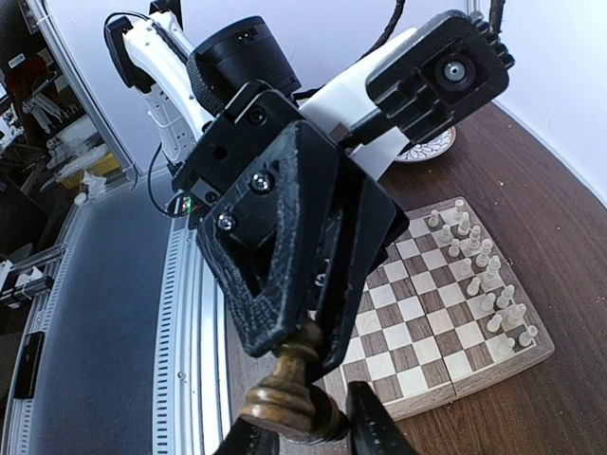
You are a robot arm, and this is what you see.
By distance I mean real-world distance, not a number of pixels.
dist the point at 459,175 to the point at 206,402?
roughly 22.4 in
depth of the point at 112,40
roughly 10.6 in
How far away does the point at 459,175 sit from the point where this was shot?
roughly 21.9 in
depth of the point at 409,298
roughly 15.7 in
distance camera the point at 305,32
roughly 25.9 in
